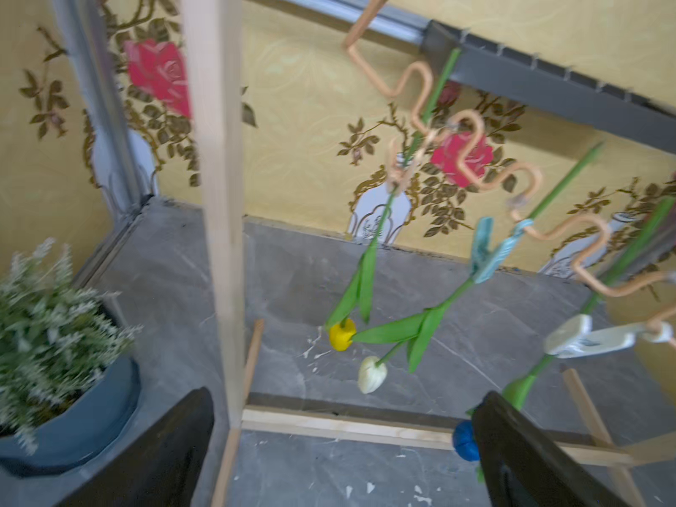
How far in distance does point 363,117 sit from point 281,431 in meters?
0.485

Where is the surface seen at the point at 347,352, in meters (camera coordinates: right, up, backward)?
(0.016, -0.156, -0.482)

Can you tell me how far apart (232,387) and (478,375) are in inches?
17.29

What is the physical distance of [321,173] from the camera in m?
0.582

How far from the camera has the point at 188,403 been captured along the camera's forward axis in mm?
85

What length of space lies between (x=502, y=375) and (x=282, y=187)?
0.550 meters

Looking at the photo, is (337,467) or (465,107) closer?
(337,467)

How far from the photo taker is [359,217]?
25.91 inches

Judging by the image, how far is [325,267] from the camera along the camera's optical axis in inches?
23.33

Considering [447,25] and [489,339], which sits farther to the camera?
[489,339]

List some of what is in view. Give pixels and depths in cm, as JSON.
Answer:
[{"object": "blue clip", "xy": [489, 254], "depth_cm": 23.9}, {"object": "white clip", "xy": [590, 337], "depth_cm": 21.2}, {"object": "potted bushy plant", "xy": [18, 316], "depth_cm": 23.8}]

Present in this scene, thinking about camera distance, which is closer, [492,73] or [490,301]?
[492,73]

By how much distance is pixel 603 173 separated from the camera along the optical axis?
1.929 feet

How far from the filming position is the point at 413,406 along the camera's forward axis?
1.480 feet

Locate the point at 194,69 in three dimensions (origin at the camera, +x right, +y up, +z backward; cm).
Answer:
(-4.7, 5.7, -9.2)

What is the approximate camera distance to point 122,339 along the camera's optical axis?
0.913 feet

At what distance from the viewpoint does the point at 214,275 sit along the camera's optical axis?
16.2cm

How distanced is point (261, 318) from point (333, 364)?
0.140 meters
